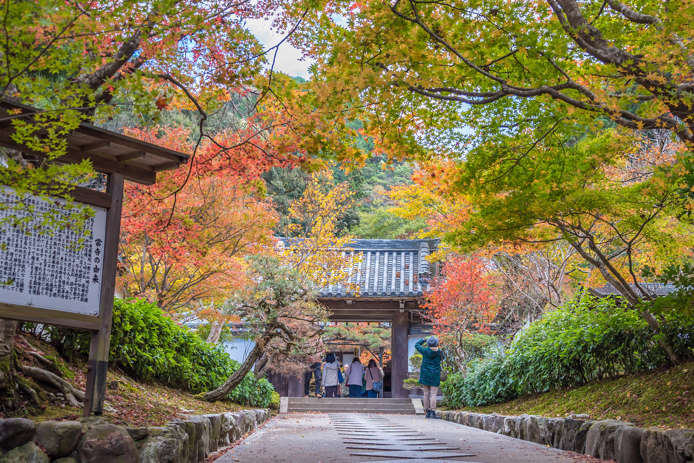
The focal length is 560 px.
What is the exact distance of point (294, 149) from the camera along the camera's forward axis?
6.09 m

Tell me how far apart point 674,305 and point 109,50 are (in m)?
5.24

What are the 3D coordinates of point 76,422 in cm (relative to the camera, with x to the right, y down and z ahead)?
(-179, 127, 376)

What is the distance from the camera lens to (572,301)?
9336 mm

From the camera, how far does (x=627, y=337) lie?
23.8ft

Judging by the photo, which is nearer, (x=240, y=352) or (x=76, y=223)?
(x=76, y=223)

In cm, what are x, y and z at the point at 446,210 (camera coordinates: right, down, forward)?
(200, -43, 1134)

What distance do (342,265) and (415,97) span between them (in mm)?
10394

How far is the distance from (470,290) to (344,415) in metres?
4.64

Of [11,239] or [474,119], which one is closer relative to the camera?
[11,239]

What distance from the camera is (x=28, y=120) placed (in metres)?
4.06

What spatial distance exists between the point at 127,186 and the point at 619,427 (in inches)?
290

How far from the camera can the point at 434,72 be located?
4.79 metres

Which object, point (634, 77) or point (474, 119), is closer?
point (634, 77)

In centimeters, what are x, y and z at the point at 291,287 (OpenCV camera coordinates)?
(-88, 90, 896)

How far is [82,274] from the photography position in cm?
445

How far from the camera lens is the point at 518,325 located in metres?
14.7

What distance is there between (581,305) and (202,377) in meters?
5.87

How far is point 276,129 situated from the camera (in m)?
7.03

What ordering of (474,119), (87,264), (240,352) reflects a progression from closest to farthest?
(87,264) → (474,119) → (240,352)

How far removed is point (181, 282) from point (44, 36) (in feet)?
24.7

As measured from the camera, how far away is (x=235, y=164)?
22.3 ft

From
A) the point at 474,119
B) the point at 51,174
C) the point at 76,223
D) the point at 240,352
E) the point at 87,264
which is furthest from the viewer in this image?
the point at 240,352
